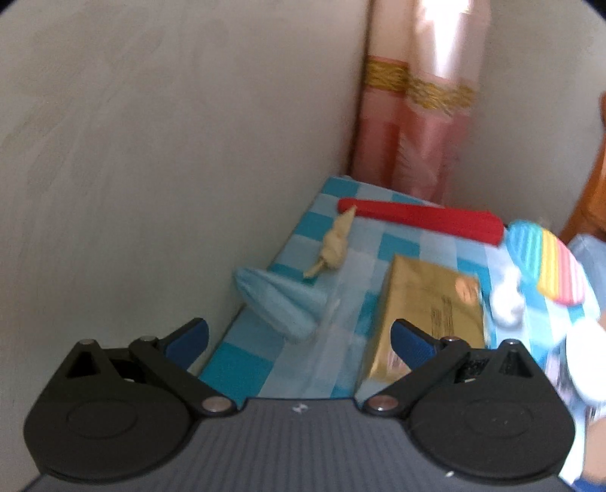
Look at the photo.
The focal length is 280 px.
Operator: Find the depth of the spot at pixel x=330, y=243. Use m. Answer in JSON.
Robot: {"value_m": 0.313}
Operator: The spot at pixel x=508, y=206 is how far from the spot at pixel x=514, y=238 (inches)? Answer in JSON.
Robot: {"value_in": 31.9}
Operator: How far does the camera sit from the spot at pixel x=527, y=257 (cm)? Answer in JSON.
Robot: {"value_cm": 34.4}
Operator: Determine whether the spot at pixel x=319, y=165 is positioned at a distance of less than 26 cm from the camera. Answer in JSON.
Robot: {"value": false}
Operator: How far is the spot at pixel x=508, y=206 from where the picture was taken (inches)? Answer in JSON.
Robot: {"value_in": 37.9}
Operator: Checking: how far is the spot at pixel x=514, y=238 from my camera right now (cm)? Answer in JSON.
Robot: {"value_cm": 37.7}
